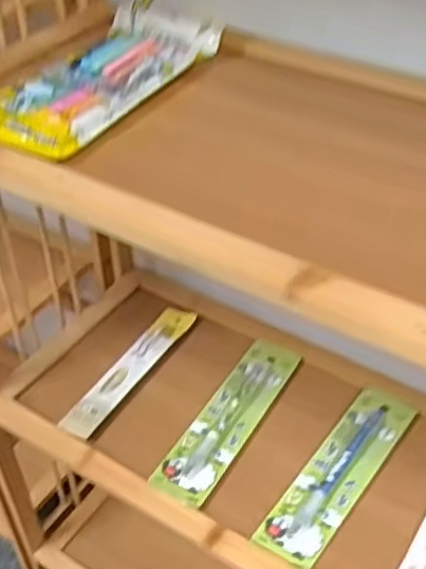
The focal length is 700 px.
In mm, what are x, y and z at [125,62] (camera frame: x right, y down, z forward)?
(-57, -142, 463)

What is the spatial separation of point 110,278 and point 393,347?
1.606 ft

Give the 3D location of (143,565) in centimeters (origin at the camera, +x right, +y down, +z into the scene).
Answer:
(-7.7, 31.1, 75.0)

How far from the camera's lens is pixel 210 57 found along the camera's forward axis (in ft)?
1.592

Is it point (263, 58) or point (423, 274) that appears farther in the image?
point (263, 58)

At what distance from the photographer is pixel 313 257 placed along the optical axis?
34.4 centimetres

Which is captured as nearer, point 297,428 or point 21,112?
point 21,112

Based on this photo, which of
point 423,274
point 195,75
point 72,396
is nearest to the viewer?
point 423,274

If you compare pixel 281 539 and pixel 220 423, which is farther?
pixel 220 423

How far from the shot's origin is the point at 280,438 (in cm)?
57.9

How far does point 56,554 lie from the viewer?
779mm

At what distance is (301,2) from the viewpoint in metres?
0.542

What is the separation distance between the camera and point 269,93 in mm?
456

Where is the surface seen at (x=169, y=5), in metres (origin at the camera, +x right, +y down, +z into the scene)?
(-0.033, -0.210, 0.551)

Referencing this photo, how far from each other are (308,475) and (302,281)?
286mm

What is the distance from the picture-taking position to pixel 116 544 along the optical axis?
0.770 meters

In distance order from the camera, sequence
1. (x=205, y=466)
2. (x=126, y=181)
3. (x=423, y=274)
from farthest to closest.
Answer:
(x=205, y=466)
(x=126, y=181)
(x=423, y=274)

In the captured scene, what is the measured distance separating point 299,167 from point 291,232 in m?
0.055

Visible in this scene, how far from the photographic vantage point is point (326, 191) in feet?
1.251

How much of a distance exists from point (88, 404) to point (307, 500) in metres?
0.202

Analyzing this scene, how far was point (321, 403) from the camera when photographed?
1.982 ft

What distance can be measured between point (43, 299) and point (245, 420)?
0.252 meters

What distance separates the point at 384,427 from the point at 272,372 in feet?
0.355
